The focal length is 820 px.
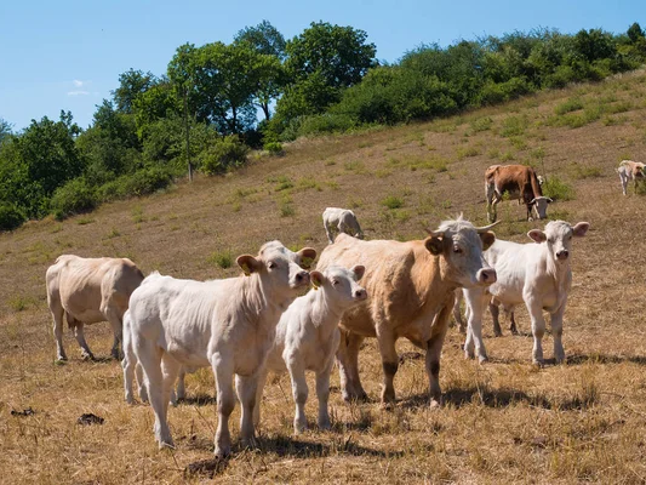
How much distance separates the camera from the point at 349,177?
38.6 meters

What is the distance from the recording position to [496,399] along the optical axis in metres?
8.68

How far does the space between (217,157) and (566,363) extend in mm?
44717

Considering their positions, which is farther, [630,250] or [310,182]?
[310,182]

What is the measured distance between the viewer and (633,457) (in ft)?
21.5

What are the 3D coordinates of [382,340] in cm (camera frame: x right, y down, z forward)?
(66, 108, 911)

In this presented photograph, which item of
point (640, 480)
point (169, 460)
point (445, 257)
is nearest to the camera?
point (640, 480)

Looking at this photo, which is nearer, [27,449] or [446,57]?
[27,449]

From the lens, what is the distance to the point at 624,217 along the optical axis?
20949 mm

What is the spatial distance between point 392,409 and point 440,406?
0.51 m

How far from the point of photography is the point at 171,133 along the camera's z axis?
225 ft

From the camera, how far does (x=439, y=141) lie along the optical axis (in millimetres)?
43976

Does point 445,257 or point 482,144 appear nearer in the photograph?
point 445,257

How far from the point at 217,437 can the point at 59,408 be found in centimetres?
390

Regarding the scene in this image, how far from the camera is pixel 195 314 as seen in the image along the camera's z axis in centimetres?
763

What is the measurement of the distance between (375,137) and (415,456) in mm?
45683

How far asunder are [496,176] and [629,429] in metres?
20.3

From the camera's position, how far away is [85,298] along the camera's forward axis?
14803 mm

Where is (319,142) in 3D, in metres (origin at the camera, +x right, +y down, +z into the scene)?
(-0.25, -6.72, 55.35)

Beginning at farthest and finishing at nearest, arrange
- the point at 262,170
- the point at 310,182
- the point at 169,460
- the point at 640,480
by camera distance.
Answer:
the point at 262,170 → the point at 310,182 → the point at 169,460 → the point at 640,480

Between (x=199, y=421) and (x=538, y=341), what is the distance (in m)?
4.48

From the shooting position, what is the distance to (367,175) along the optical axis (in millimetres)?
38318

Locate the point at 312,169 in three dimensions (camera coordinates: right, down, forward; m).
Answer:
(-0.58, -3.88, 43.59)
